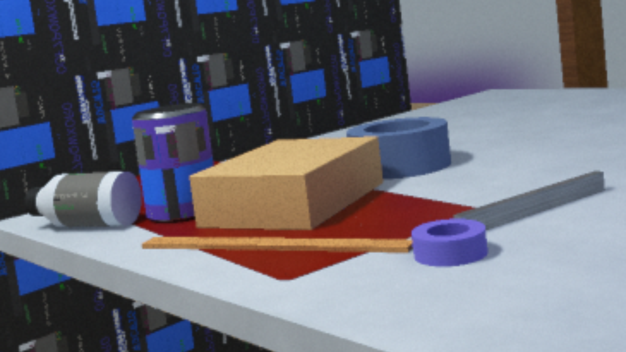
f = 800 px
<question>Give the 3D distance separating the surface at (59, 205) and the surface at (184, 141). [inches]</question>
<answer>5.7 in.</answer>
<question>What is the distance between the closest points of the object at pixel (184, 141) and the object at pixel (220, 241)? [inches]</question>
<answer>2.2 in.</answer>
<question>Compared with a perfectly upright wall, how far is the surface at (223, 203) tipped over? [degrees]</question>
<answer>0°.</answer>
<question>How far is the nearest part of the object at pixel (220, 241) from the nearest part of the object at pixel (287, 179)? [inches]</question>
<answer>1.4 in.</answer>
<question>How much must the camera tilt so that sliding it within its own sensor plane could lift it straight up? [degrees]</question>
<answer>12°.</answer>
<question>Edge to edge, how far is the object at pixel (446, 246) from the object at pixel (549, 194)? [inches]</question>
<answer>0.4 in.</answer>
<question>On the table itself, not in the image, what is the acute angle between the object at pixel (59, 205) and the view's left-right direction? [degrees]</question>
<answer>21°.</answer>
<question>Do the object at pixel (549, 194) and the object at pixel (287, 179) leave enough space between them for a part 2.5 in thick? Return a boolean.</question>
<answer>True</answer>
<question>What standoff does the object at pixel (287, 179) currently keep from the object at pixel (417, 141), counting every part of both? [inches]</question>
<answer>0.8 in.</answer>
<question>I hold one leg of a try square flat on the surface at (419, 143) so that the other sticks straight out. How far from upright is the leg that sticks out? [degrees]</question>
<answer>90°.</answer>
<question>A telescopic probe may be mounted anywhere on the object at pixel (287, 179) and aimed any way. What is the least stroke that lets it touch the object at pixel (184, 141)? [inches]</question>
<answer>0.5 in.</answer>
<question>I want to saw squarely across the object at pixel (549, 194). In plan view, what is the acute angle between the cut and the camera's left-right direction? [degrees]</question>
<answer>60°.</answer>
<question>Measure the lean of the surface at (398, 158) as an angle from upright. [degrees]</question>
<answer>0°.</answer>
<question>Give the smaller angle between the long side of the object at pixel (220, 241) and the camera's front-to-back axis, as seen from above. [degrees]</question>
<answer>63°.</answer>
